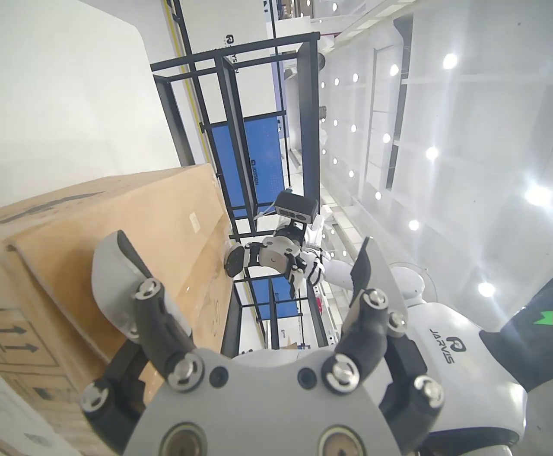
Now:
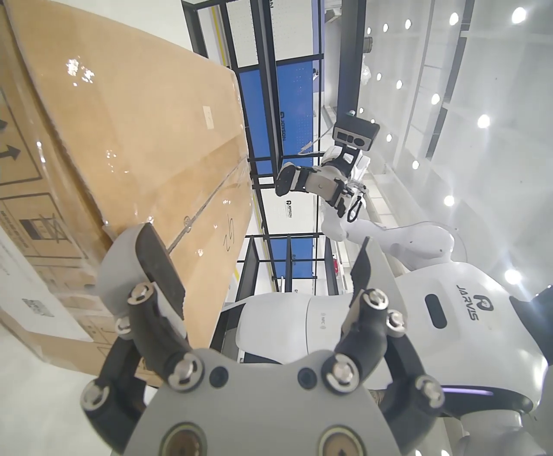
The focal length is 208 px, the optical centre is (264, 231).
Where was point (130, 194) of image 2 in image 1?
hidden
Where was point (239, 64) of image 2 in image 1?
[211, 121]
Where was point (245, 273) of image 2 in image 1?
[229, 321]
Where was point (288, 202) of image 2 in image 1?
hidden
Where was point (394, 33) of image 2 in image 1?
[345, 86]
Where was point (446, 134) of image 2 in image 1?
[400, 167]
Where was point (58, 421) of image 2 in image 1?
out of view
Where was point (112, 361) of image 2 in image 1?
on the gripper
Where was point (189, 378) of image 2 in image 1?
on the gripper
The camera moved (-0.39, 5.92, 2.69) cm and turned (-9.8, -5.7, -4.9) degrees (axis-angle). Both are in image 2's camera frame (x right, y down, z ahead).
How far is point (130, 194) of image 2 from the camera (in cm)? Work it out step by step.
Match in image 1: hidden, so can't triangulate
Estimated depth ≈ 10.3 cm
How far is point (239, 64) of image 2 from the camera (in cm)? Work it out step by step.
Match in image 1: (211, 121)
Lens distortion: too large to triangulate
Estimated depth ≈ 238.7 cm
